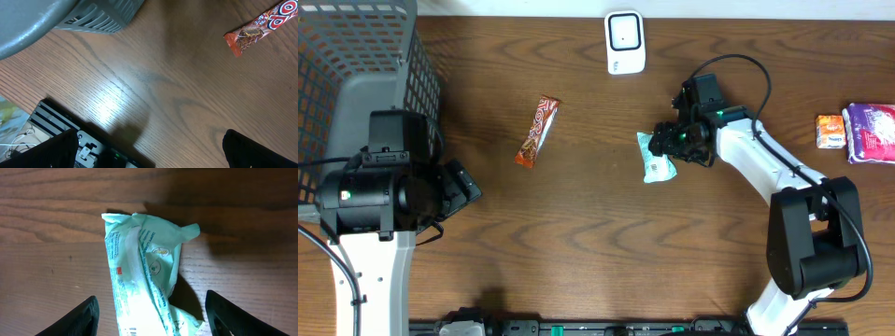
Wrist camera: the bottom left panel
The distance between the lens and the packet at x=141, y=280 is 0.10 meters.
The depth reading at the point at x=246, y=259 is 0.11 meters.
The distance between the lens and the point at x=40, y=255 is 0.18 meters.
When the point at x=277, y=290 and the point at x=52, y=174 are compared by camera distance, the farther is the point at x=52, y=174.
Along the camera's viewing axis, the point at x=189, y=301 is 0.13 meters out.
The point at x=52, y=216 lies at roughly 0.16 meters from the camera.
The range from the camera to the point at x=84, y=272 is 0.17 meters.
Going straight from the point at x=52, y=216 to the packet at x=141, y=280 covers 0.13 meters.
